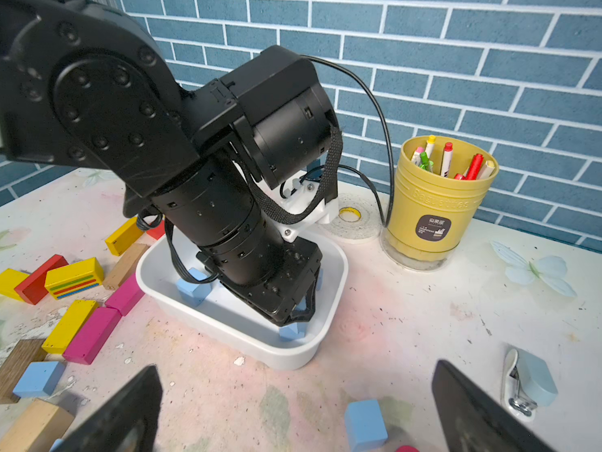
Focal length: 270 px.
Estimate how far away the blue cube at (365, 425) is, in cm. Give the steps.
Physical size ≈ 3.6 cm
Edges: (346, 430), (384, 421)
Apparent size = √((384 - 346)² + (430 - 421)²) = 39 px
Depth = focal length × physical size / apparent size = 270 × 3.6 / 39 = 24.9 cm
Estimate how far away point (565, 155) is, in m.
0.424
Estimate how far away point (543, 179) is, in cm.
45.4
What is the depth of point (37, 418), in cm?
25.4
